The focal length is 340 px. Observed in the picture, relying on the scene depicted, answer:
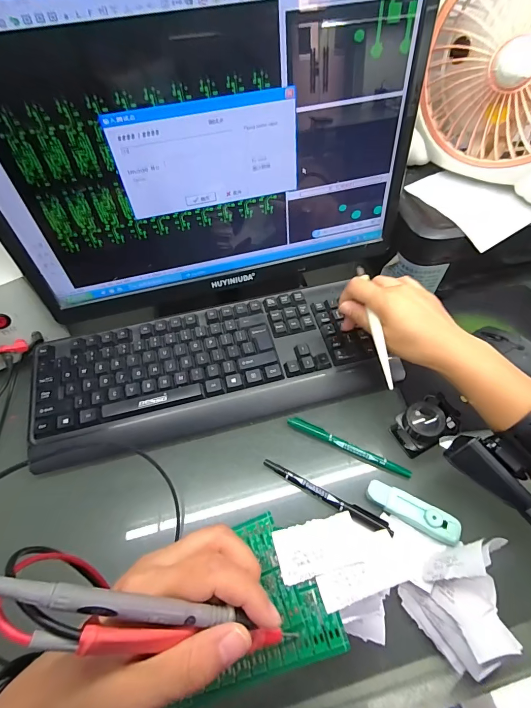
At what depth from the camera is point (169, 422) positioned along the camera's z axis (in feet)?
1.26

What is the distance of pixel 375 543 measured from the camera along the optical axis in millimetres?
222

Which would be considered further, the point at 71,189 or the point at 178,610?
the point at 71,189

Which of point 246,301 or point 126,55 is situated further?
point 126,55

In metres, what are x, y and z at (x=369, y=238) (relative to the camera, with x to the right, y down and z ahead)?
(0.136, -0.151, 0.447)

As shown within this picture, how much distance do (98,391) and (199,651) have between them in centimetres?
29.9

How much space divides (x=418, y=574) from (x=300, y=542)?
0.14 m

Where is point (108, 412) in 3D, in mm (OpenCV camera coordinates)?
(-175, 66, 382)

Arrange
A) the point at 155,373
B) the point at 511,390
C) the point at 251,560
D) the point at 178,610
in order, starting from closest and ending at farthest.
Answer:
1. the point at 178,610
2. the point at 251,560
3. the point at 511,390
4. the point at 155,373

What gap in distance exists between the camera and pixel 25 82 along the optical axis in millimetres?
514

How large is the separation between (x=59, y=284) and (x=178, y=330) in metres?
0.14

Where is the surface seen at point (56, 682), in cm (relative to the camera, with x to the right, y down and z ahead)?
(-10.5, 16.6, 17.2)

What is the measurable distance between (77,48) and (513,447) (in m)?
0.81

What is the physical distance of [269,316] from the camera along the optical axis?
0.45 m

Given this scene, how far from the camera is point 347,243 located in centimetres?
44.5

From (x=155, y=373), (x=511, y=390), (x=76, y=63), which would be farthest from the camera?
(x=76, y=63)

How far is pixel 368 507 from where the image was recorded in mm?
343

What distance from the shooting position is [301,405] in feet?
1.35

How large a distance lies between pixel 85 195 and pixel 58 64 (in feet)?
1.32

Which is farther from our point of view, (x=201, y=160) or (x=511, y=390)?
(x=201, y=160)

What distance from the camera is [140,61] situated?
595 mm

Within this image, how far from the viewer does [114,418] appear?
38.0cm

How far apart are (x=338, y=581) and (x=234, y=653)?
82 mm
